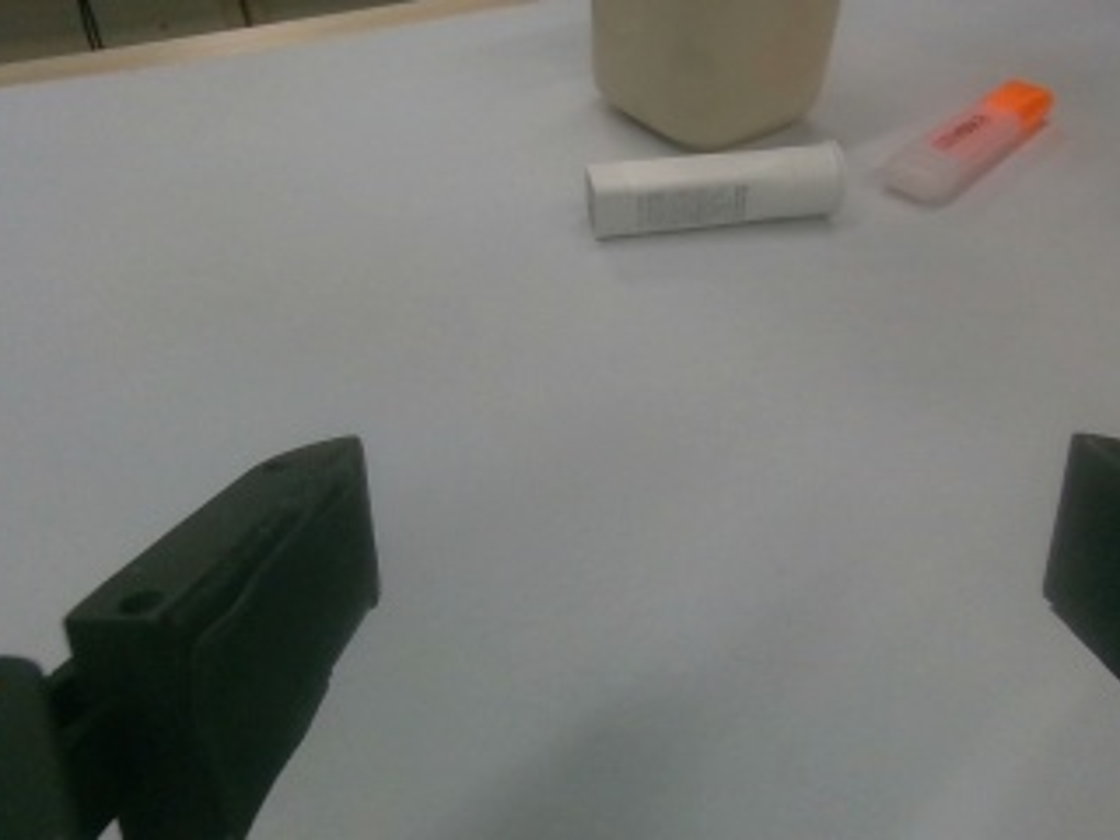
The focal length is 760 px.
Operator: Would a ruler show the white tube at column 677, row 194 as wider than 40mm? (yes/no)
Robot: No.
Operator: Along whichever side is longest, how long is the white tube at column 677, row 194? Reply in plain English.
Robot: close to 89mm
